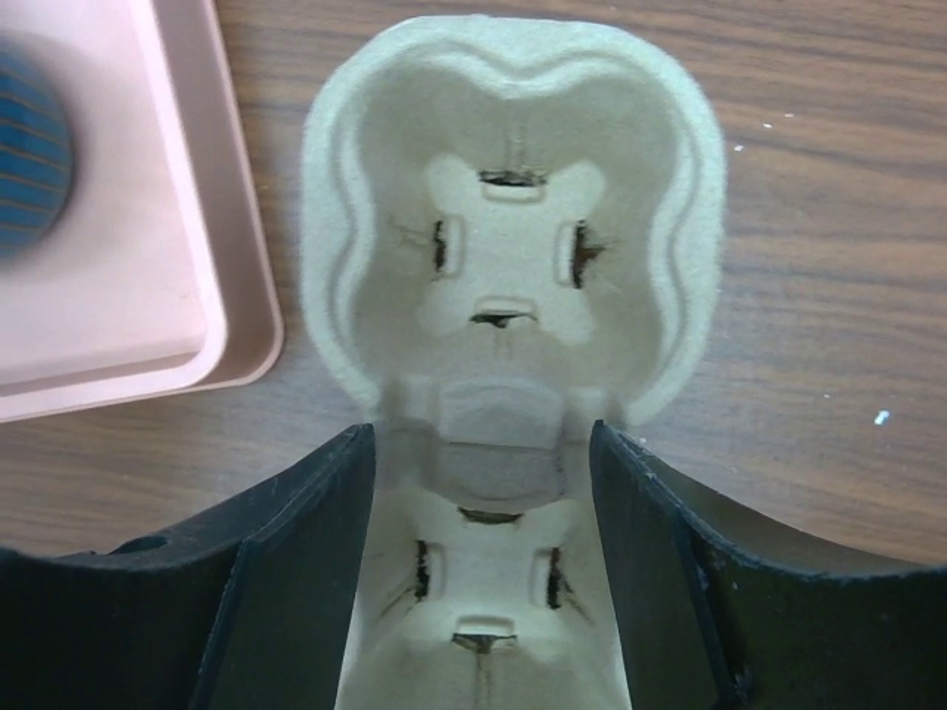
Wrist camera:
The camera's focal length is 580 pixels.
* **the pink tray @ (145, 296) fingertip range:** 13.7cm
